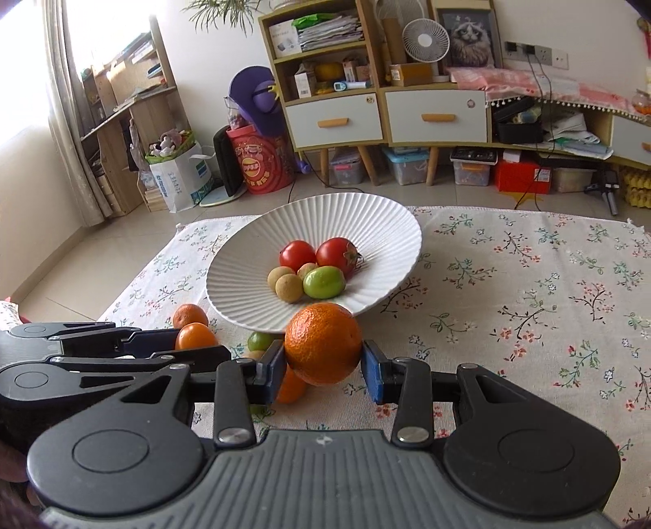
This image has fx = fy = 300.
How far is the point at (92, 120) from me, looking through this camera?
The point at (92, 120) sits 1.581 meters from the camera.
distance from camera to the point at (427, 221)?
The distance between the camera and the point at (427, 221) comes out to 0.333 meters.
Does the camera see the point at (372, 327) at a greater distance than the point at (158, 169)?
No.
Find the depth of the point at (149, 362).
The camera sees the point at (149, 362) at a depth of 0.125 meters.
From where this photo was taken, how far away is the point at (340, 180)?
In this image, the depth of the point at (340, 180) is roughly 1.228 meters.
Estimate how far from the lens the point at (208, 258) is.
The point at (208, 258) lies at roughly 0.391 meters from the camera.
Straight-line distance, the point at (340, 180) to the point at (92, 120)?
A straight line from the point at (340, 180) to the point at (92, 120) would be 2.030 meters long.
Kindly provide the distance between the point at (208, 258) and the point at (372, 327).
The distance of the point at (208, 258) from the point at (372, 327) is about 0.257 meters.
